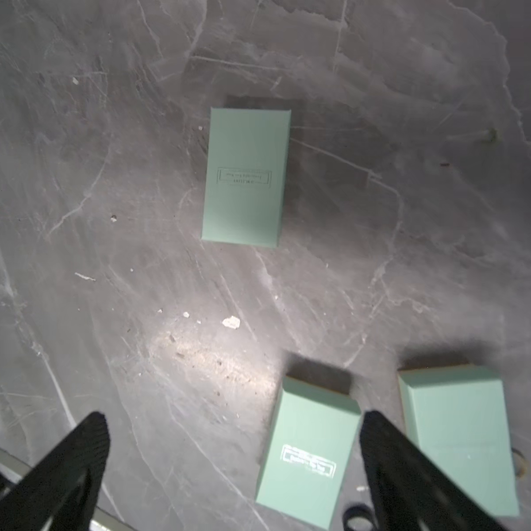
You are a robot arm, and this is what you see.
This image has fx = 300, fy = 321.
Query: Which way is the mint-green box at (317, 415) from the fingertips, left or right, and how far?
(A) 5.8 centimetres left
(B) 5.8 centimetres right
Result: B
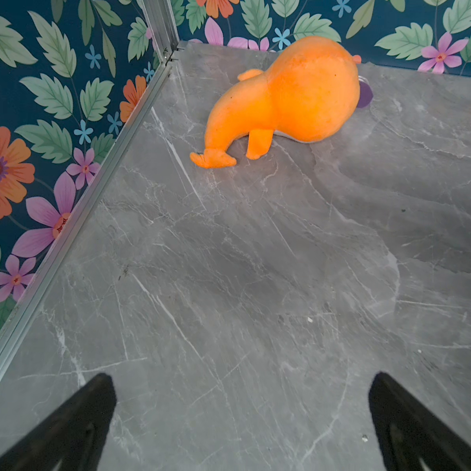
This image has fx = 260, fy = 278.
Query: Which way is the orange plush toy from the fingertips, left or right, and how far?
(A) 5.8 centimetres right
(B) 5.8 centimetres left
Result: A
